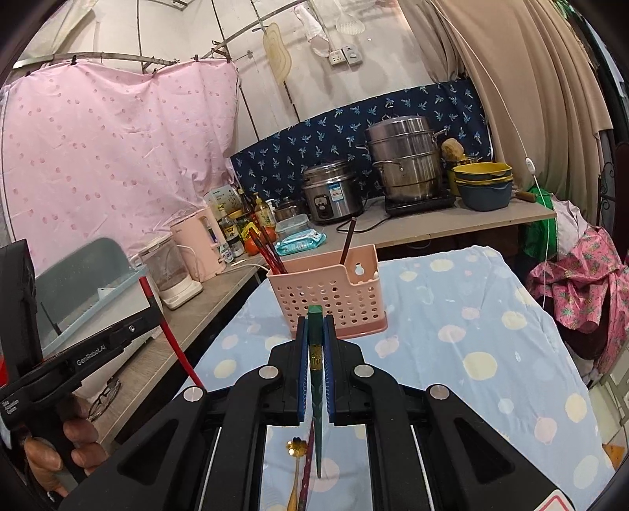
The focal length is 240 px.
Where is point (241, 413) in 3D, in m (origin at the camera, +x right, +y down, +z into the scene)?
(-0.020, 0.040, 0.055)

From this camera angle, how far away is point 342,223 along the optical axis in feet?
3.421

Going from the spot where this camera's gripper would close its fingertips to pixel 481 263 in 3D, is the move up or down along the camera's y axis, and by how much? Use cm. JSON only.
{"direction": "up", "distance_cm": 3.8}

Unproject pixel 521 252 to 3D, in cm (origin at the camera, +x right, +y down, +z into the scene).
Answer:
(80.7, -4.8, 70.8)

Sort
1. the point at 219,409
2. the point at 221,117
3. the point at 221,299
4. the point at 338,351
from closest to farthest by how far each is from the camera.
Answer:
the point at 219,409 < the point at 338,351 < the point at 221,299 < the point at 221,117

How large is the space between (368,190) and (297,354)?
129.5 centimetres

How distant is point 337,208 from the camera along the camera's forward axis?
40.33 inches

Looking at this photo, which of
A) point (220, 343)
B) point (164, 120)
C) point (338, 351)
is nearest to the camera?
point (338, 351)

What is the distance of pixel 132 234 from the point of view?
2.376ft

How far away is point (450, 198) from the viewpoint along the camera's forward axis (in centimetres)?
79.1

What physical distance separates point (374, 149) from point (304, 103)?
662 millimetres

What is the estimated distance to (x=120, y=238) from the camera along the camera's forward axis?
2.195ft

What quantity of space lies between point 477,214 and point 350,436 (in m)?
0.778

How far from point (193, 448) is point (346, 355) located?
0.062m

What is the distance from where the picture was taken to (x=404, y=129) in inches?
28.70

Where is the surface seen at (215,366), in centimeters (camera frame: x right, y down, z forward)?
(-20.9, 21.2, 44.3)

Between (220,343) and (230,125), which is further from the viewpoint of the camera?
(230,125)

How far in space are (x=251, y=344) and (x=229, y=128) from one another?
1.310 meters

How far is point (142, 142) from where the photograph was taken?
2.486 feet

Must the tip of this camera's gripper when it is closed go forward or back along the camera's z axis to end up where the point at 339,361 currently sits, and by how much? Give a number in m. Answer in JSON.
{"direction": "back", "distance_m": 0.047}

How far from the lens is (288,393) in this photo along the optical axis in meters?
0.069

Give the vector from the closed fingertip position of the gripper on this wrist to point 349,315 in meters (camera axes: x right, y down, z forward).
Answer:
(0.057, 0.052, 0.284)

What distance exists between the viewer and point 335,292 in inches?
15.61

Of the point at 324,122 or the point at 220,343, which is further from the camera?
the point at 324,122

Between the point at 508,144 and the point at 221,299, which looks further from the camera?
the point at 508,144

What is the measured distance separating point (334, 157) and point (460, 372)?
1.177 meters

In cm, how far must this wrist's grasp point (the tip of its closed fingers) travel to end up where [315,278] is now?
26.2
